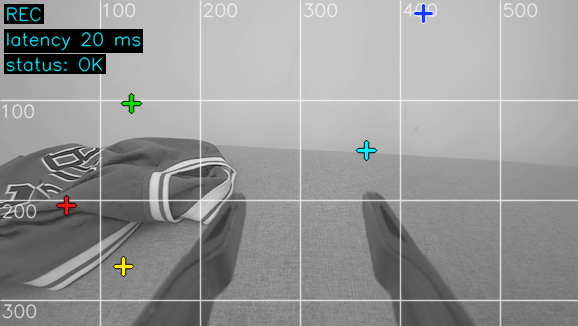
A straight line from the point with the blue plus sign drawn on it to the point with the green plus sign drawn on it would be 61 cm long.
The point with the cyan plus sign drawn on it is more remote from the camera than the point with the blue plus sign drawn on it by 10 cm.
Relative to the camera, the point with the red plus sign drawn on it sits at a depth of 22 cm.
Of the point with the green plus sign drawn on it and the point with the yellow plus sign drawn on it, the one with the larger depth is the point with the green plus sign drawn on it.
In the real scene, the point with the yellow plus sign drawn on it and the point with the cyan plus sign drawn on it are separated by 54 cm, point to point.
